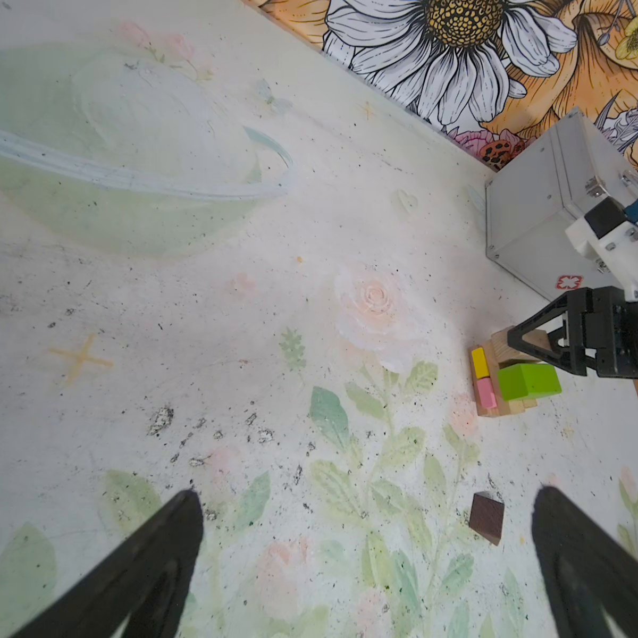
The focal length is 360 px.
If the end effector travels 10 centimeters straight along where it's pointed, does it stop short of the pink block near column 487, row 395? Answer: yes
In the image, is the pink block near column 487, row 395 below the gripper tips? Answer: No.
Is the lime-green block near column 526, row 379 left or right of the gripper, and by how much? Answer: Maybe 15.4 centimeters to the right.
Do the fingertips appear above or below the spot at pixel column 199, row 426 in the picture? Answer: In the picture, the fingertips are below the spot at pixel column 199, row 426.
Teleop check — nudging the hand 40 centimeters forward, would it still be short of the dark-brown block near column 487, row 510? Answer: no
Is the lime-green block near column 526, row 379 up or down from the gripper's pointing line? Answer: It's down in the gripper's frame.
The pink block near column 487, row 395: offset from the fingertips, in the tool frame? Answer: The fingertips will meet the pink block near column 487, row 395 after a gripper-frame move of 12.8 centimeters to the right, 16.3 centimeters down and 24.0 centimeters forward.
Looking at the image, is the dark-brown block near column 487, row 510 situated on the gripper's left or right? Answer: Right.
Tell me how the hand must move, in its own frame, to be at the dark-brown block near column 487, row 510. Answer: It's 11.5 centimeters to the right, 22.9 centimeters down and 16.2 centimeters forward.
